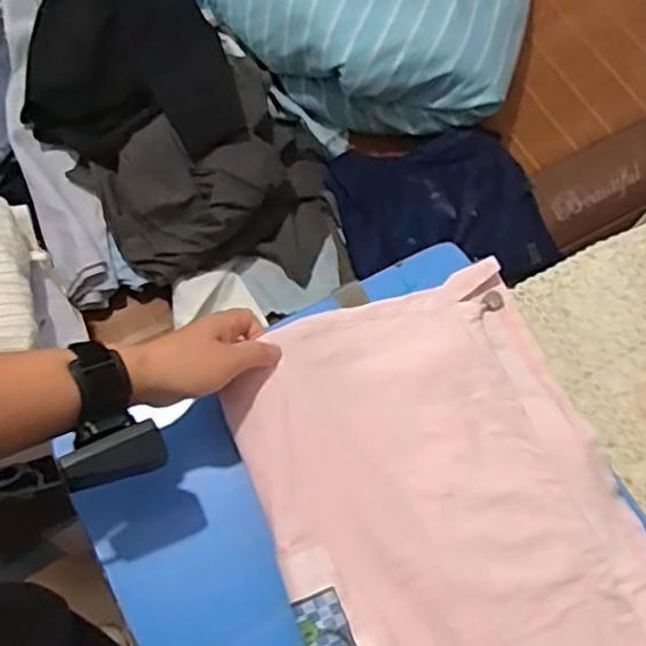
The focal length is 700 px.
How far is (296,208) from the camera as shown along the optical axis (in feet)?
3.359

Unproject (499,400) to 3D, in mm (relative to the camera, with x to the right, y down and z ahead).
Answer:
(143, 66, 590)

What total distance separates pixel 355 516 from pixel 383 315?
17.6 cm

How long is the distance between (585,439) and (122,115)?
2.351ft

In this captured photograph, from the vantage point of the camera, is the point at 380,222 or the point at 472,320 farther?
the point at 380,222

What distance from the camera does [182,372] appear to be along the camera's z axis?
19.04 inches

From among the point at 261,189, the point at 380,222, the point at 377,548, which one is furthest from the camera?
the point at 380,222

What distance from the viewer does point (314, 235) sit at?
1.057 metres

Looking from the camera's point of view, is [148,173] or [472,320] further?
[148,173]

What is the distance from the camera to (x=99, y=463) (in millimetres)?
443

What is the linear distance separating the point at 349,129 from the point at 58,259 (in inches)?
19.24

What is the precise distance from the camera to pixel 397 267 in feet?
2.123

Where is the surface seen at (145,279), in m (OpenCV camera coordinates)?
(-0.255, -0.061, 0.982)

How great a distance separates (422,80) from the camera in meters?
0.995

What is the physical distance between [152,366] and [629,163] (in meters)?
0.929

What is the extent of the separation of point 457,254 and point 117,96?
583 mm

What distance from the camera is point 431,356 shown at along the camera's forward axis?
1.957ft

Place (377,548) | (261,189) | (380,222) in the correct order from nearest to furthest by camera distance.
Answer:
(377,548) → (261,189) → (380,222)

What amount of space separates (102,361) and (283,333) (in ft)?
0.526

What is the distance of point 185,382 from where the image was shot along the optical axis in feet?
1.593

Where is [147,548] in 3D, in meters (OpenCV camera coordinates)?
(-0.142, 0.182, 0.537)

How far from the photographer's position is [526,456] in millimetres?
573

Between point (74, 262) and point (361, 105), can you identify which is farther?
point (361, 105)
